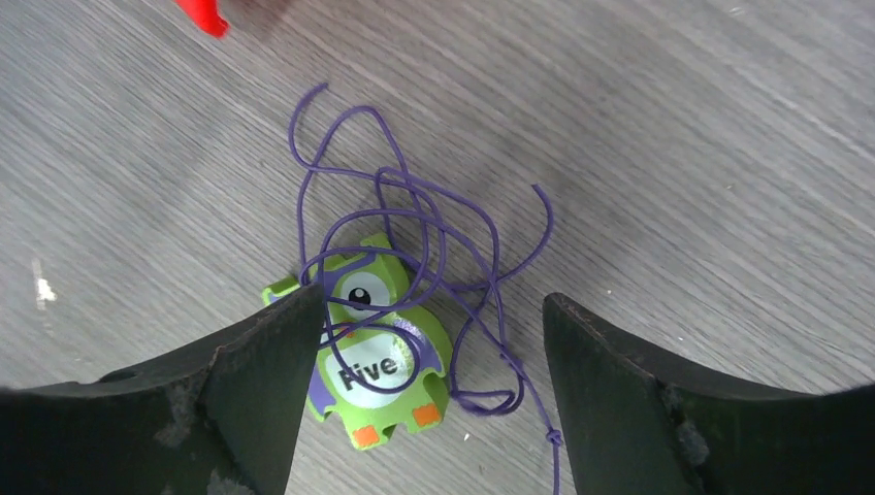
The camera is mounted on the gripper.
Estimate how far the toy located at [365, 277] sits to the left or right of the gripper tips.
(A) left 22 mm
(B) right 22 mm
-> A
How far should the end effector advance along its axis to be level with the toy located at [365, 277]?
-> 6 mm
